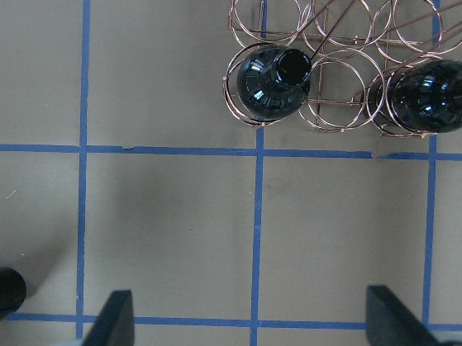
How far must the fingertips go to be at the bottle @ column 274, row 73?
16.8 cm
